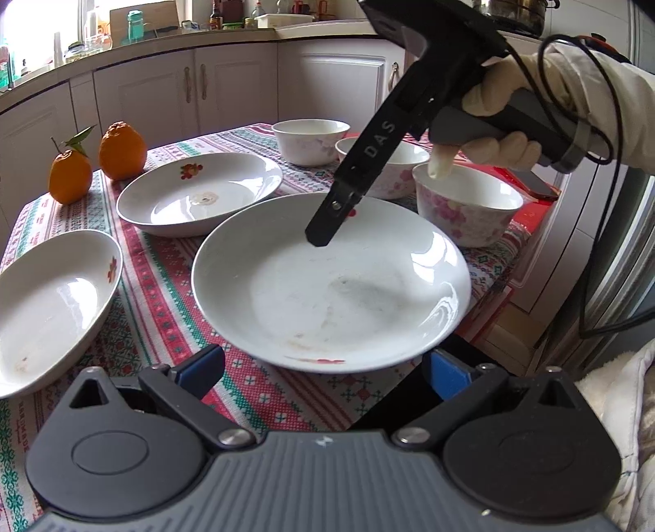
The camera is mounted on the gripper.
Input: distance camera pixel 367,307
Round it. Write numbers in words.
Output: twenty centimetres
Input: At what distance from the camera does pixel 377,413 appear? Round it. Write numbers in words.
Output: fifteen centimetres
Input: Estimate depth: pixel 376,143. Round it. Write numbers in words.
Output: fourteen centimetres
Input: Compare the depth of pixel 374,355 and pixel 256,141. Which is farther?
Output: pixel 256,141
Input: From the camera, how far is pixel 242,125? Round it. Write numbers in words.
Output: one hundred thirteen centimetres
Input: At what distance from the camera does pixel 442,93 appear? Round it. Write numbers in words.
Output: fourteen centimetres
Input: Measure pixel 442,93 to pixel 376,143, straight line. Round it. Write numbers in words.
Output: six centimetres
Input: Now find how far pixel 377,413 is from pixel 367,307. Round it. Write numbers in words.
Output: seven centimetres
